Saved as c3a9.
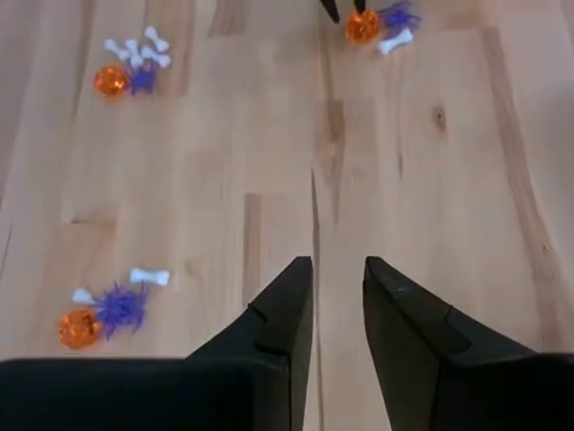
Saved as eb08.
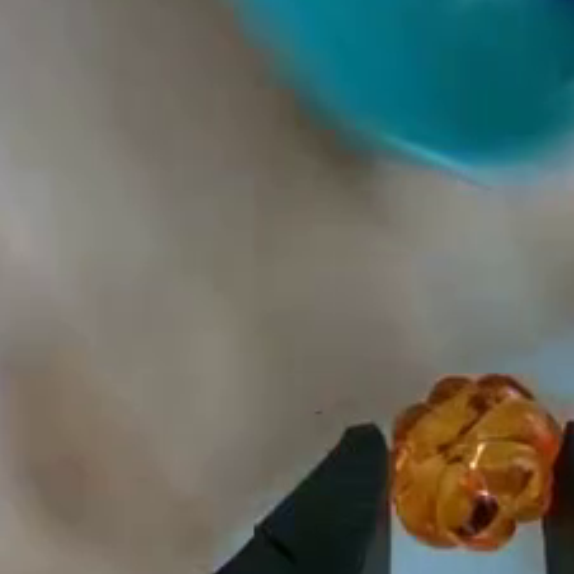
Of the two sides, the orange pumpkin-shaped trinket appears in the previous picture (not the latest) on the left.
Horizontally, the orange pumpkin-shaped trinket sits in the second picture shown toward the right.
